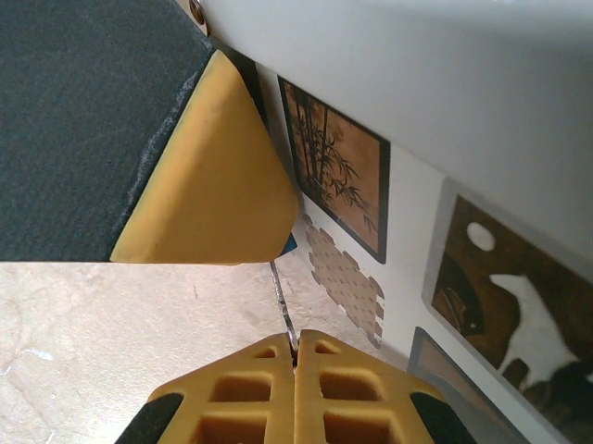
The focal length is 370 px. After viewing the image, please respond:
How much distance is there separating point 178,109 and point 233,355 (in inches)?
2.05

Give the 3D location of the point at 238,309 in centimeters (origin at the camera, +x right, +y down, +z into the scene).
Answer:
(-2.6, 4.2, 17.2)

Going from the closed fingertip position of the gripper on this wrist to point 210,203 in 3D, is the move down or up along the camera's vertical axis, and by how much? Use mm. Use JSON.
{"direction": "up", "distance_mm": 37}

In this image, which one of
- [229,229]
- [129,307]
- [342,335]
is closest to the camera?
[229,229]

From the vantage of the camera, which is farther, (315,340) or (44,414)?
(44,414)

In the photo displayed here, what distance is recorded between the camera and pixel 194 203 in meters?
0.063

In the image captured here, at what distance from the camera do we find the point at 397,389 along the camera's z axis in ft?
0.215

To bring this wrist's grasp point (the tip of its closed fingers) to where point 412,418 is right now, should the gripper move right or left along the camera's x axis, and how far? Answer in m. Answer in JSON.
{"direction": "right", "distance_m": 0.018}

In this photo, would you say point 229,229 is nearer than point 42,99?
No

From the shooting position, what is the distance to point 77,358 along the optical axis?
6.95 inches

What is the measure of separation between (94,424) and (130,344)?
3.5 centimetres

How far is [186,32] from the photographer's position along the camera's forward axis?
6.3 centimetres

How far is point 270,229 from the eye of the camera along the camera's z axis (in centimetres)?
9.1

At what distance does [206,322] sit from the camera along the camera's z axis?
0.172m

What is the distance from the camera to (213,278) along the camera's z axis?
0.182 m

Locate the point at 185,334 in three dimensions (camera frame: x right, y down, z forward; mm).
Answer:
(-51, 54, 171)

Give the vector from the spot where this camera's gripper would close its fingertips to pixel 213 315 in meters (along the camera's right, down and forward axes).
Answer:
(-0.039, 0.012, 0.079)

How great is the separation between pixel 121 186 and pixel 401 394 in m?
0.059

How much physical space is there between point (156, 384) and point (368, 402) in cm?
13.3

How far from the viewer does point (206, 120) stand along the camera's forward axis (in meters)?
0.062

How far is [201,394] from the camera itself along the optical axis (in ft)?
0.211

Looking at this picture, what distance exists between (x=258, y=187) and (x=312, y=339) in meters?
0.038

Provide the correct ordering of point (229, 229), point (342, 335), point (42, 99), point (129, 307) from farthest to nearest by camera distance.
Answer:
point (129, 307) > point (342, 335) > point (229, 229) > point (42, 99)

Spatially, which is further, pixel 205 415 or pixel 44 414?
pixel 44 414

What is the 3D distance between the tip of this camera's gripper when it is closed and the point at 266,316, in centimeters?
7.6

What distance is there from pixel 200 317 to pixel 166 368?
0.027 meters

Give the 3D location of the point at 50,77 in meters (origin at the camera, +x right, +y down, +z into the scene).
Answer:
(-0.036, -0.021, 0.053)
